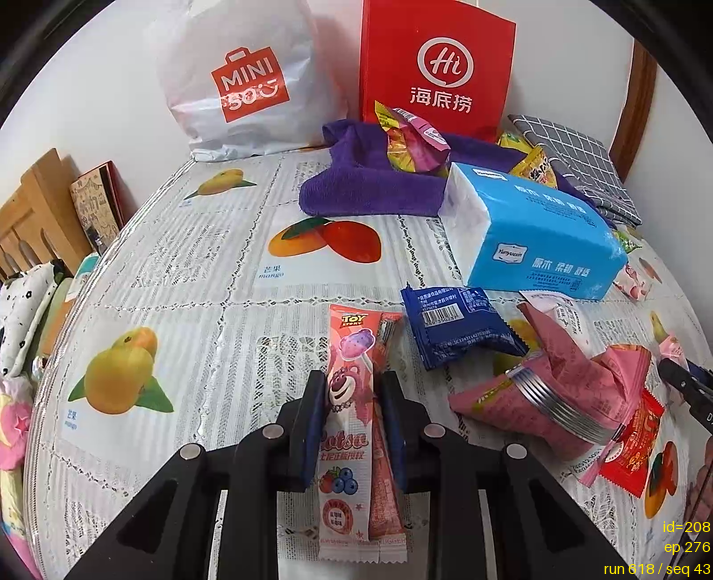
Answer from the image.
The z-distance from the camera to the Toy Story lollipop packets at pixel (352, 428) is 9.0 cm.
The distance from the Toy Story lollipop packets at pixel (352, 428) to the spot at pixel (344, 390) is 1.6 cm.
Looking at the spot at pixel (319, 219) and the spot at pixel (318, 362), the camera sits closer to the spot at pixel (318, 362).
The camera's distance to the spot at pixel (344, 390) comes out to 10.1 cm.
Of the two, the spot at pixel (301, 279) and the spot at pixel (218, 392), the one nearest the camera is the spot at pixel (218, 392).
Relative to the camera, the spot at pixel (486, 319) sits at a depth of 13.1 cm.
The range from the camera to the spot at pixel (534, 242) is 13.9 cm.
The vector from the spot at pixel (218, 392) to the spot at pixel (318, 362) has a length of 5.3 cm.
